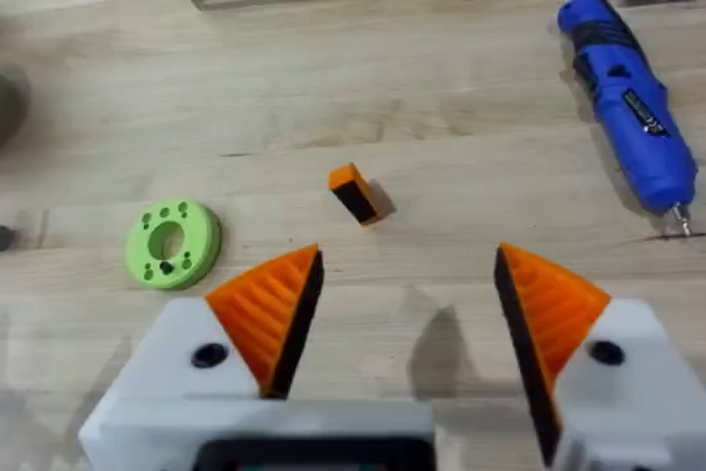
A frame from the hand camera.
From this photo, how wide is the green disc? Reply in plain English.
To grasp the green disc, the gripper must open about 3.7 inches.
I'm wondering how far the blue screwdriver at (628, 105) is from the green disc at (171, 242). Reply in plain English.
The green disc and the blue screwdriver sit about 16.6 inches from each other.
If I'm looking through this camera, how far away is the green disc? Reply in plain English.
The range from the camera to the green disc is 18.1 inches.
